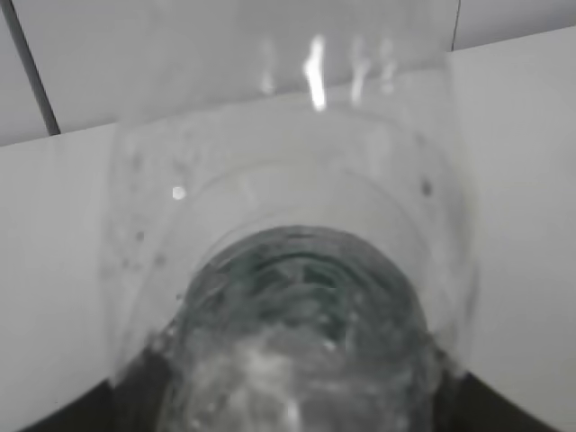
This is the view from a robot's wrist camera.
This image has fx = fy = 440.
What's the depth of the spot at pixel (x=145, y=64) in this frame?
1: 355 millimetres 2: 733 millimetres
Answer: 1
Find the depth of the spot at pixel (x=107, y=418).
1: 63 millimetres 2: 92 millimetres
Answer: 2
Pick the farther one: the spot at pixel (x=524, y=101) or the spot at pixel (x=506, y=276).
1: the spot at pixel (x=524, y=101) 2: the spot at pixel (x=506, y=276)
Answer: 1
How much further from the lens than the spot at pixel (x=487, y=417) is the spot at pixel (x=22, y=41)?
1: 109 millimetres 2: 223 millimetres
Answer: 2
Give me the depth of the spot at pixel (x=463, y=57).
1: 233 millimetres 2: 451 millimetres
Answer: 2
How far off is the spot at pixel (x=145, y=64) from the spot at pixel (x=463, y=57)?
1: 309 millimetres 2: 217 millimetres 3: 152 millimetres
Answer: 1
